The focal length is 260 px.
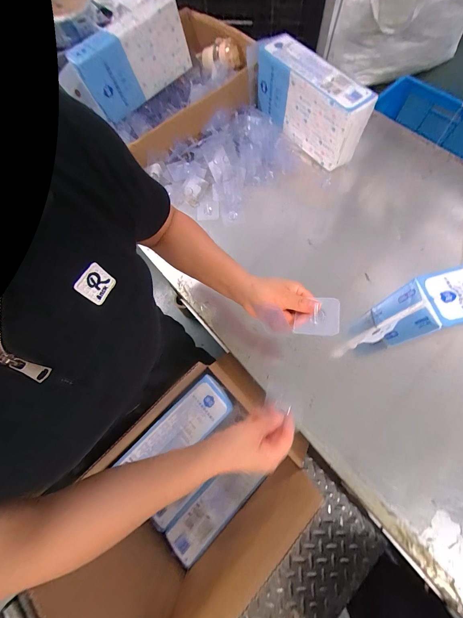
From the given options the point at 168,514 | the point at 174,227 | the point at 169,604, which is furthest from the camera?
the point at 168,514

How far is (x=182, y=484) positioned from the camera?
1.057ft

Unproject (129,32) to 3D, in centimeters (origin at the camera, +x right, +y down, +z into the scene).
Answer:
(-26.2, -70.8, 62.7)

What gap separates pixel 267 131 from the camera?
665 millimetres

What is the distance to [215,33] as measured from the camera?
732mm

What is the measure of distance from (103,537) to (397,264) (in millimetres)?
1055

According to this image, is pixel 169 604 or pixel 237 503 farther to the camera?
pixel 237 503

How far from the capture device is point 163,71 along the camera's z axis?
0.725 meters

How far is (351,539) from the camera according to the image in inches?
28.07

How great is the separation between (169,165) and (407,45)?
6.881ft

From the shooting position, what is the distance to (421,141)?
0.708m

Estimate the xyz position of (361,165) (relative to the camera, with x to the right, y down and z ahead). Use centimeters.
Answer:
(48.1, -53.3, 92.4)

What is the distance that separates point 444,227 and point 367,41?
5.108ft

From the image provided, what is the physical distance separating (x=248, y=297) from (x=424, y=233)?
819 millimetres

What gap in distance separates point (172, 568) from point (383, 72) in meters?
2.715

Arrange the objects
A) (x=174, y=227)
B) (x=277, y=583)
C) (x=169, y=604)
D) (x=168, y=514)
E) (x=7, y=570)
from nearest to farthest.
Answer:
(x=7, y=570), (x=174, y=227), (x=169, y=604), (x=168, y=514), (x=277, y=583)

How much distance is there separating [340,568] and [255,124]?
1174 mm

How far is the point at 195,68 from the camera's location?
2.505 feet

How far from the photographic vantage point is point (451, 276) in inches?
15.94

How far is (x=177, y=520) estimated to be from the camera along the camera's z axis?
0.601 m

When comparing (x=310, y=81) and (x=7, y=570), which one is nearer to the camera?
(x=7, y=570)

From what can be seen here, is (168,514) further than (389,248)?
No

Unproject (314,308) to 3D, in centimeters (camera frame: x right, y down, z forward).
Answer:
(10.8, -0.2, 33.6)
